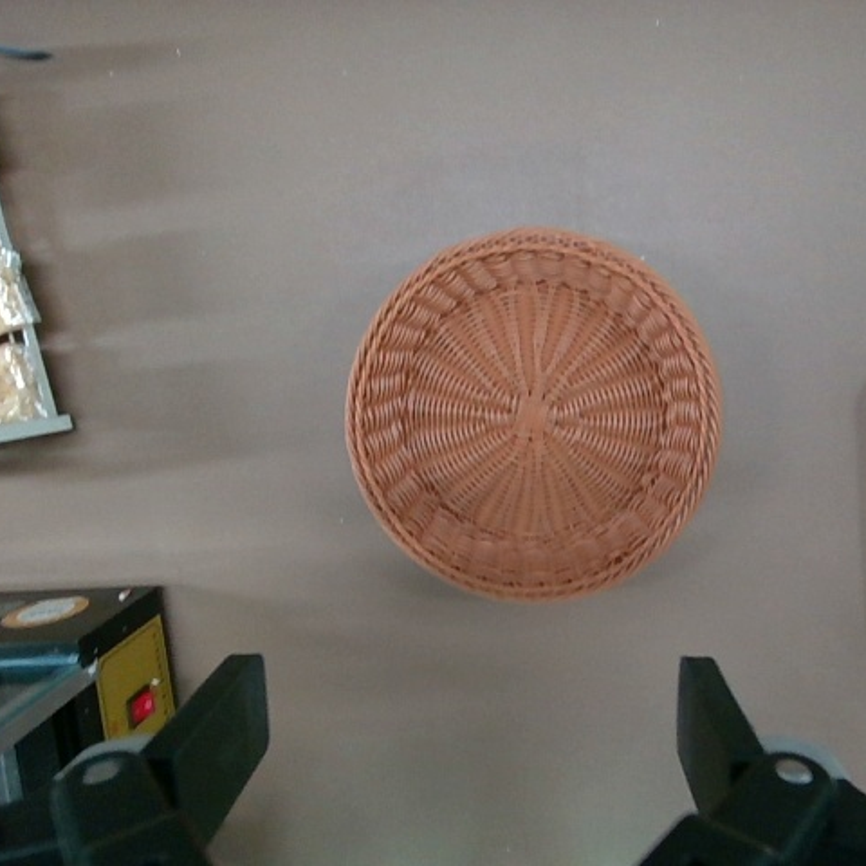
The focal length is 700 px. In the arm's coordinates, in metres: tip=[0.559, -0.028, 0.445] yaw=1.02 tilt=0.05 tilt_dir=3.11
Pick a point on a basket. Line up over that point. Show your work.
Basket: at (533, 410)
Going straight down, the gripper lands at: (526, 443)
Gap right in the image ≈ 0.007 m
Gap up in the image ≈ 0.028 m
Image right, in the arm's axes = (cos(yaw), sin(yaw)) = (cos(1.02), sin(1.02)) = (0.523, 0.852)
Image up, in the arm's axes = (-sin(yaw), cos(yaw)) = (-0.852, 0.523)
Move = gap right × image right + gap up × image up = 0.007 × (0.523, 0.852) + 0.028 × (-0.852, 0.523) = (-0.020, 0.021) m
New position = tip + move = (0.559, -0.028) + (-0.020, 0.021) = (0.539, -0.007) m
Length of the move = √((-0.020)² + 0.021²) = 0.029 m
Already lined up (within 0.02 m)? 0.029 ≥ 0.02, so no
